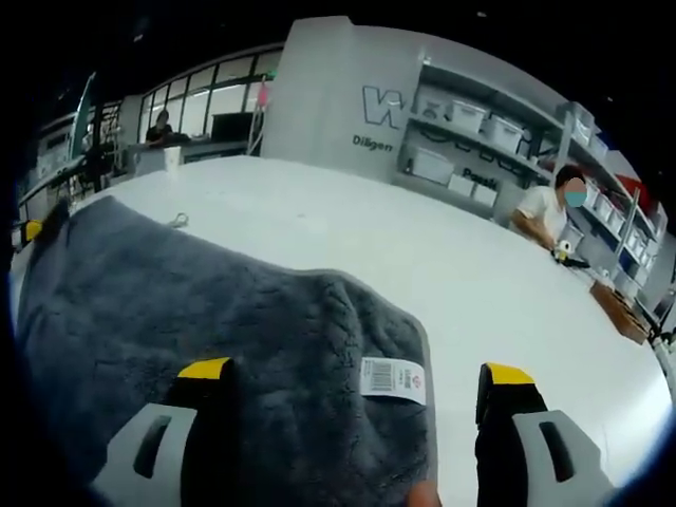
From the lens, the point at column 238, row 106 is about 2.86 m away.
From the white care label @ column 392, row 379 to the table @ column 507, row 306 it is 0.23 m.
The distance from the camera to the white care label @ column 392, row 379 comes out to 0.13 m.
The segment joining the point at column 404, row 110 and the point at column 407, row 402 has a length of 2.67 m.
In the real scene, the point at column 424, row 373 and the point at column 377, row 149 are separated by 2.57 m, point to point.
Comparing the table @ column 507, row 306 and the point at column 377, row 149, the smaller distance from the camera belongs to the table @ column 507, row 306.
